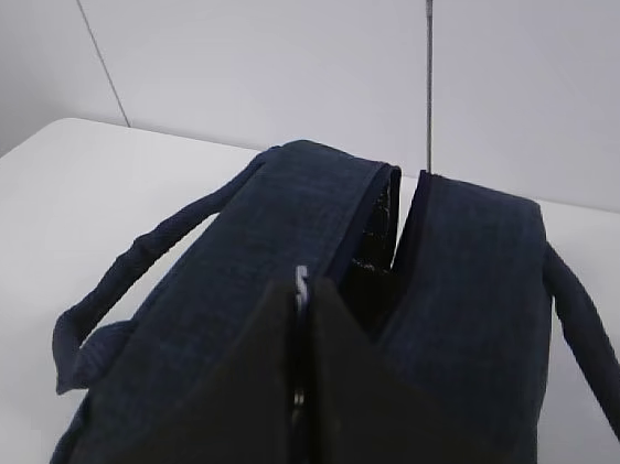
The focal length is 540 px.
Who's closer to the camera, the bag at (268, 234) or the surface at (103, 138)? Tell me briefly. The closer one is the bag at (268, 234).
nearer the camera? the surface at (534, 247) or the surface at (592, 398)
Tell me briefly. The nearer one is the surface at (534, 247).
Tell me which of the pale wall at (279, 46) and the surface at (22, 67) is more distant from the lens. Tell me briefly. The surface at (22, 67), I'd say.
